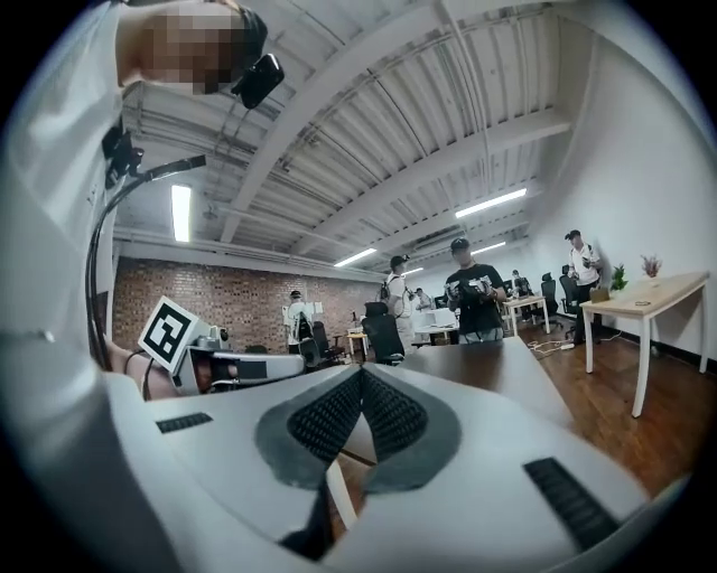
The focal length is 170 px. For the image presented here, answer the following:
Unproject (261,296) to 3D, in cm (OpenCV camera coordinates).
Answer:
(-218.0, 31.8, 339.6)

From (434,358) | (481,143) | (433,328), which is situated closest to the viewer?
(434,358)

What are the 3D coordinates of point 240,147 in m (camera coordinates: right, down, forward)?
(-1.335, -1.496, 1.332)

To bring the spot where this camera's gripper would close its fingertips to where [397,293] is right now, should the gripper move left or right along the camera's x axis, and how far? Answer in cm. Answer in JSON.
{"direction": "right", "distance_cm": 48.1}

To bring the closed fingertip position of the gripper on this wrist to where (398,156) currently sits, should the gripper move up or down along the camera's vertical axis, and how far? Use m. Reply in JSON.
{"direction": "up", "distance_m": 1.712}

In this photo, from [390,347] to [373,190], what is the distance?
2233 mm

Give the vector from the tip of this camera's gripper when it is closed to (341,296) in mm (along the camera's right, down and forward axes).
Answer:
(-617, 409, 5247)

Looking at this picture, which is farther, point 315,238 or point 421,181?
point 315,238

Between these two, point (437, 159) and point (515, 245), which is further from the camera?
point (515, 245)

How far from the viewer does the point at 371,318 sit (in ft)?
6.081

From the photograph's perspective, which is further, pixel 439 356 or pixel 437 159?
pixel 437 159

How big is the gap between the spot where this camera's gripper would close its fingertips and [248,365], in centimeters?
12.7

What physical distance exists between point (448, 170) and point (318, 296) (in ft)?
13.491

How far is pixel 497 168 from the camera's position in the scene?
2006mm

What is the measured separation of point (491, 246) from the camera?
436.4cm

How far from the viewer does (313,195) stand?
95.93 inches

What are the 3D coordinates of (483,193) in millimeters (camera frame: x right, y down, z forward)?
(2435, -1760, 2684)

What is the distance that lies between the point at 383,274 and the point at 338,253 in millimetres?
1731

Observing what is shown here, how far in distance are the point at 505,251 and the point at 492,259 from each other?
52.1 centimetres

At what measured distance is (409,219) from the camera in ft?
11.731

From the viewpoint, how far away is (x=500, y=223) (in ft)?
12.701

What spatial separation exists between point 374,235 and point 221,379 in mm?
4241

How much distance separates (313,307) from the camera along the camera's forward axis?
440.5cm

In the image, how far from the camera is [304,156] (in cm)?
171.3

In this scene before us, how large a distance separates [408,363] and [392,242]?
349.8 cm

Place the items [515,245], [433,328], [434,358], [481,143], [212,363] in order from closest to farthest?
1. [212,363]
2. [434,358]
3. [481,143]
4. [433,328]
5. [515,245]

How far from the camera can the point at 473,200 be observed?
2942 millimetres
